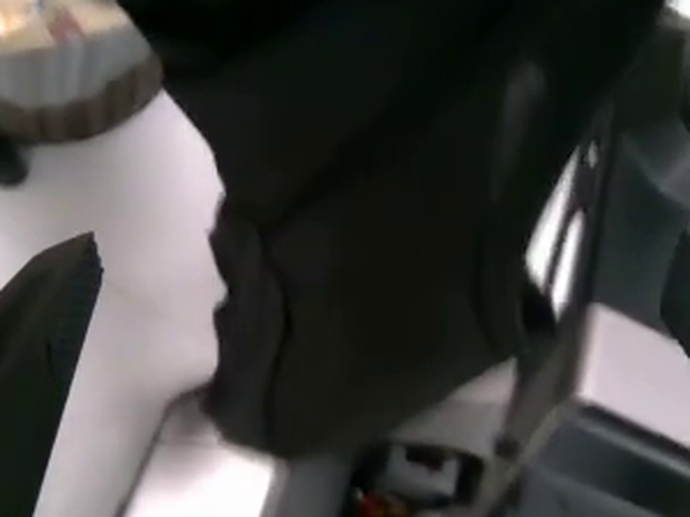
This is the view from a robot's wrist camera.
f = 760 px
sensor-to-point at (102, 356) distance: 792 millimeters
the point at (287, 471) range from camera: 550 millimeters
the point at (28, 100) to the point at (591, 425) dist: 590 millimeters
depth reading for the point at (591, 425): 356 millimeters
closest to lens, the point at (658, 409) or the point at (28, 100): The point at (658, 409)
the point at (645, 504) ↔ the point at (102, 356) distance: 583 millimeters
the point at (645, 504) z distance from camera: 373 millimeters
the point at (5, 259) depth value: 802 millimeters
